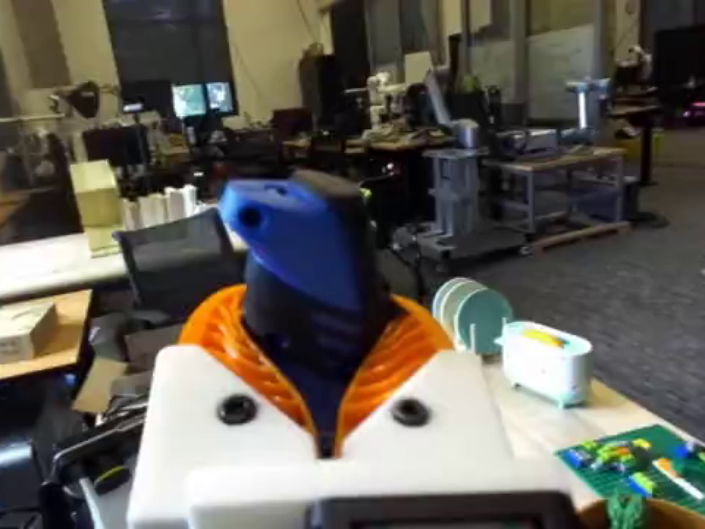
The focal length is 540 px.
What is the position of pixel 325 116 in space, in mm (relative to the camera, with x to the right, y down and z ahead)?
(-302, -1615, 5848)

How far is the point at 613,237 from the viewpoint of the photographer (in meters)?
5.019

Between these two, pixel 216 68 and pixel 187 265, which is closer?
pixel 187 265

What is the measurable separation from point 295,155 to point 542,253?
2.524 metres

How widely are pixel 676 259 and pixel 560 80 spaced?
6.773 feet

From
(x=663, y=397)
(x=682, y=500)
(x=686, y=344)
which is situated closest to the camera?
(x=682, y=500)

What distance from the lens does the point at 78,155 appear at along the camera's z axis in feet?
14.649

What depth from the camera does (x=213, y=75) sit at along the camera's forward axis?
17.461 feet

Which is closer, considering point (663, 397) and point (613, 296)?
point (663, 397)

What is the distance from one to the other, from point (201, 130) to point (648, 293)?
4139mm

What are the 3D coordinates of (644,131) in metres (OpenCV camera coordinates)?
(3.171, -1.456, 6.077)

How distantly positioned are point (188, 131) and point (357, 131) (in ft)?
5.898

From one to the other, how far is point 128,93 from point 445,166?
3007mm

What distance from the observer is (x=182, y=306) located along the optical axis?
6.616 ft

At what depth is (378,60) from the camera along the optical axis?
18.923 ft

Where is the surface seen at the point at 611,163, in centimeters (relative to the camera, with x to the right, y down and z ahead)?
(235.1, -92.0, 505.6)

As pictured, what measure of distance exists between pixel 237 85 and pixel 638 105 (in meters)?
4.379

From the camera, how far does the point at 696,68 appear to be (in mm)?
6214

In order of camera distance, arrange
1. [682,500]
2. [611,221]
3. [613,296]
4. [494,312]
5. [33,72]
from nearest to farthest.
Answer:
[682,500] < [494,312] < [613,296] < [33,72] < [611,221]

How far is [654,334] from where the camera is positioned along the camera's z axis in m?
3.257

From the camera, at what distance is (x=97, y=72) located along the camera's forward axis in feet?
15.333

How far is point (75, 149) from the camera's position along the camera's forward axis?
444.2 centimetres
